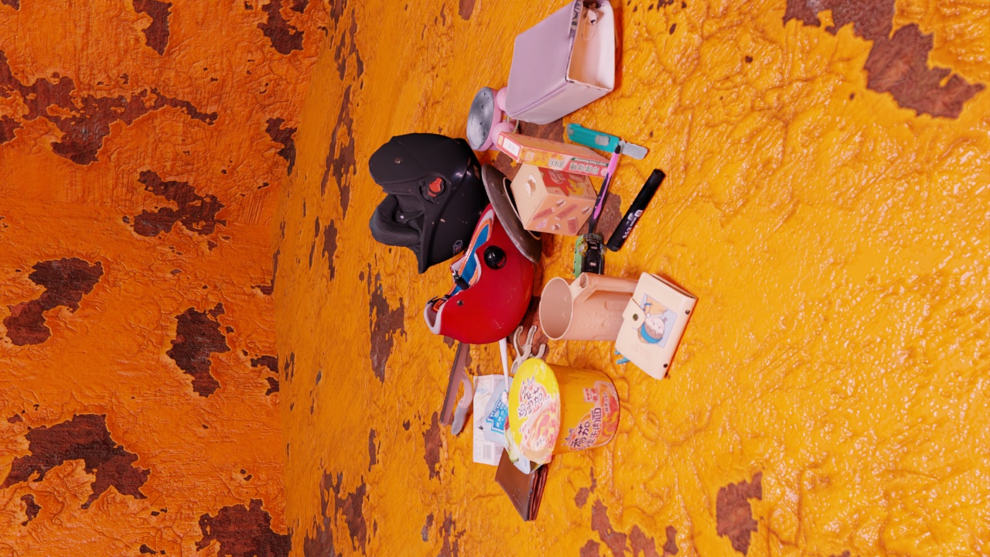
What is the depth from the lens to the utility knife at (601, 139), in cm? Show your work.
Opposite edges: (566, 129), (645, 155)
True span across the line of sight ≈ 12.3 cm
Span in pixels = √((645 − 566)² + (155 − 129)²) = 83 px
Focal length ≈ 710 px
Distance from the camera = focal length × true span / span in pixels = 710 × 12.3 / 83 = 105.2 cm
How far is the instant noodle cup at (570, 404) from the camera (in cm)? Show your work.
Opposite edges: (508, 410), (619, 410)
True span across the line of sight ≈ 15.5 cm
Span in pixels = 619 − 508 = 111 px
Distance from the camera = focal length × true span / span in pixels = 710 × 15.5 / 111 = 99.1 cm
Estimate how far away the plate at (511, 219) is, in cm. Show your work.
Opposite edges: (484, 163), (537, 262)
True span across the line of sight ≈ 17.8 cm
Span in pixels = √((537 − 484)² + (262 − 163)²) = 112 px
Distance from the camera = focal length × true span / span in pixels = 710 × 17.8 / 112 = 112.8 cm
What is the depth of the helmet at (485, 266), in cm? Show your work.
Opposite edges: (501, 223), (432, 333)
True span across the line of sight ≈ 21.7 cm
Span in pixels = √((501 − 432)² + (333 − 223)²) = 130 px
Distance from the camera = focal length × true span / span in pixels = 710 × 21.7 / 130 = 118.5 cm
